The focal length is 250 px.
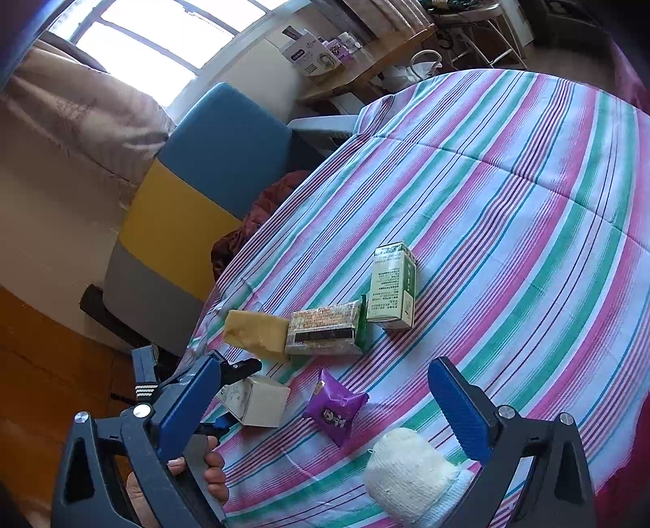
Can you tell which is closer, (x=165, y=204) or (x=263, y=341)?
(x=263, y=341)

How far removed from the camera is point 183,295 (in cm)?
92.9

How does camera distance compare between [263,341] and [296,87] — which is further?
[296,87]

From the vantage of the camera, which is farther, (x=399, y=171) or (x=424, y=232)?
(x=399, y=171)

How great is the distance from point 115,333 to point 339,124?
1391 millimetres

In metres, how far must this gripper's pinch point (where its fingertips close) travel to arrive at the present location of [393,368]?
0.100

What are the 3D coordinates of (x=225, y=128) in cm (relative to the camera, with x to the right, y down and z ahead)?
(-34.1, -54.4, 70.2)

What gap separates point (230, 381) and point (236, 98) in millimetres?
900

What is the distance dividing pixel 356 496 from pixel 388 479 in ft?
0.242

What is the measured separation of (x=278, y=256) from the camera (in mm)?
400

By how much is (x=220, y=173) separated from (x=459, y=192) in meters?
0.795

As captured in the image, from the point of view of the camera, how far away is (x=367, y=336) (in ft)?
0.764

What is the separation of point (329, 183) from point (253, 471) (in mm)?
443

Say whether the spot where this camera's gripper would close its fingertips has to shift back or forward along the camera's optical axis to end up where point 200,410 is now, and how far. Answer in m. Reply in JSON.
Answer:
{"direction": "back", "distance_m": 0.047}

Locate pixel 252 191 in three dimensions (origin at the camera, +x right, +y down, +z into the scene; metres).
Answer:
(-0.250, -0.329, 0.820)

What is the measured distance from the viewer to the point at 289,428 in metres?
0.243

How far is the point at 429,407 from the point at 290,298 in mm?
228

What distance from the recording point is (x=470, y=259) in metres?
0.191

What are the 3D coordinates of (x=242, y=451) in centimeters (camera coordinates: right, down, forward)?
(-11.0, 22.7, 27.2)

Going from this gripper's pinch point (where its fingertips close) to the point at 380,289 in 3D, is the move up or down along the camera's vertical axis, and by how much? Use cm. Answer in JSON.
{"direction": "up", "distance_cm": 3.2}

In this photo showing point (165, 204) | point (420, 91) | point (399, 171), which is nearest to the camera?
point (399, 171)

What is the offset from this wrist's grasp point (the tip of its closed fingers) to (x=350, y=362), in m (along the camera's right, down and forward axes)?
(0.025, 0.039, 0.104)

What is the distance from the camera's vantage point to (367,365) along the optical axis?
0.720ft

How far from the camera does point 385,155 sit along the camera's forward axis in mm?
331

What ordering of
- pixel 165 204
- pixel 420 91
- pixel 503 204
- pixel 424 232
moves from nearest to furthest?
1. pixel 503 204
2. pixel 424 232
3. pixel 420 91
4. pixel 165 204

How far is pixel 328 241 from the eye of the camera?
0.332 m

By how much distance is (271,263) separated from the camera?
405 mm
